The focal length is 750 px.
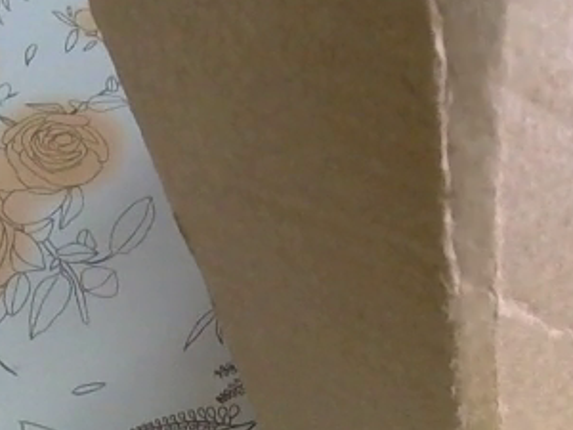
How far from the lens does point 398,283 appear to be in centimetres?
7.7

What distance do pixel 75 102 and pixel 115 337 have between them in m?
0.07

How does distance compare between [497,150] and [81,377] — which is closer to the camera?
[497,150]

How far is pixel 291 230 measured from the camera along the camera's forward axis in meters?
0.08

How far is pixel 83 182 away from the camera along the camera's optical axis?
0.660 feet

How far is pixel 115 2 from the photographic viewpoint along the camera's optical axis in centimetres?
7.7

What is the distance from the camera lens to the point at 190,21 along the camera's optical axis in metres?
0.07

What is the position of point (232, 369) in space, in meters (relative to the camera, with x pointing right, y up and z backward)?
(-0.013, -0.038, -0.183)

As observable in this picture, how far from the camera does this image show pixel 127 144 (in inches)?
8.37

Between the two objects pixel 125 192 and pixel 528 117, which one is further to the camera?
pixel 125 192

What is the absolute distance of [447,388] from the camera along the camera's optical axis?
0.08 meters

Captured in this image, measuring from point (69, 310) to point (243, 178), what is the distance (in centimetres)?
11.0

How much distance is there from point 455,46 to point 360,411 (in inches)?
2.41

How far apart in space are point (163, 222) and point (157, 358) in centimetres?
3.9

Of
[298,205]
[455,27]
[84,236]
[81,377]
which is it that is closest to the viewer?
[455,27]

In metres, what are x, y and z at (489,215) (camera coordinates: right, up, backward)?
(0.019, 0.000, -0.069)

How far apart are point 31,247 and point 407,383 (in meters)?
0.12

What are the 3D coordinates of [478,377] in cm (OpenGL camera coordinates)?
(2.2, -1.8, -8.3)

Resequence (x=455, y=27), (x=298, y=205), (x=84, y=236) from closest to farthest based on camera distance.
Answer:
(x=455, y=27)
(x=298, y=205)
(x=84, y=236)

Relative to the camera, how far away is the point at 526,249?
0.07m

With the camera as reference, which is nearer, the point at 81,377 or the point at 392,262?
the point at 392,262

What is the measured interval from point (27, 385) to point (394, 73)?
133 millimetres

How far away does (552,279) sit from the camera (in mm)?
81
